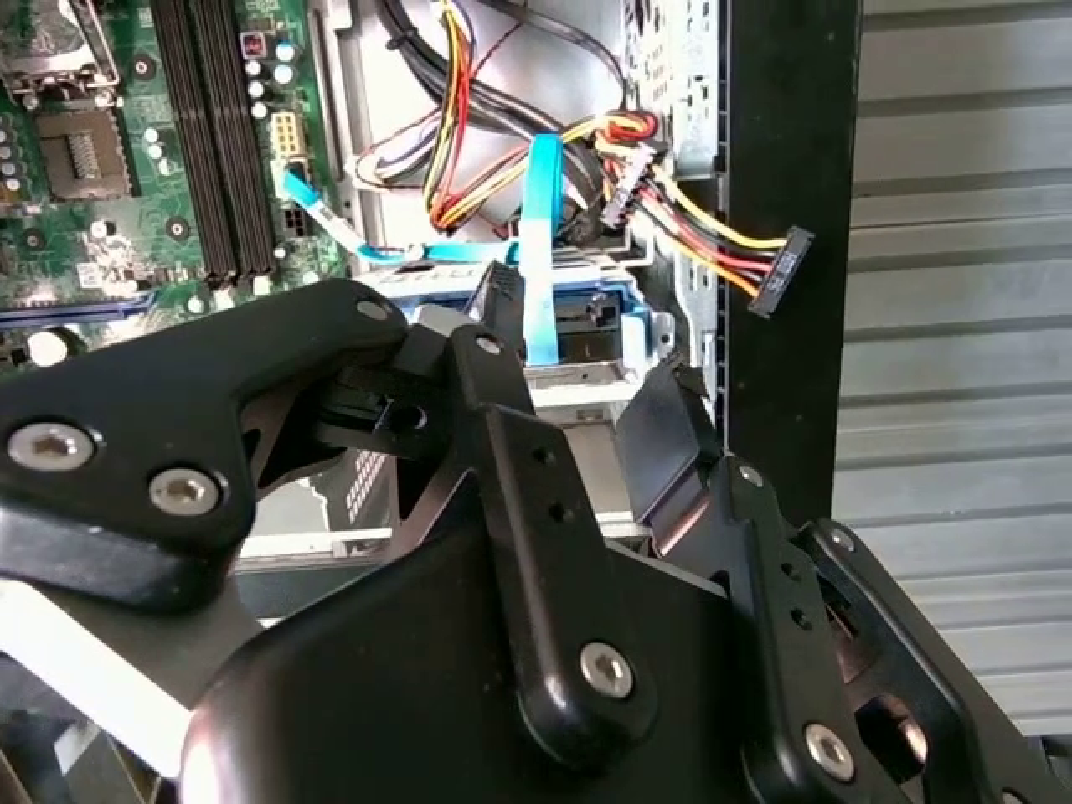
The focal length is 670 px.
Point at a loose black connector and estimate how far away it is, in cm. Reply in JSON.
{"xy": [781, 277], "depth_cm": 17.9}
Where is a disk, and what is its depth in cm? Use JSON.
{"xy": [587, 327], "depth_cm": 21.9}
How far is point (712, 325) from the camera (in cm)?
20.4
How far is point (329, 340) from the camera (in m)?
0.096
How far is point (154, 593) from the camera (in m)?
0.062
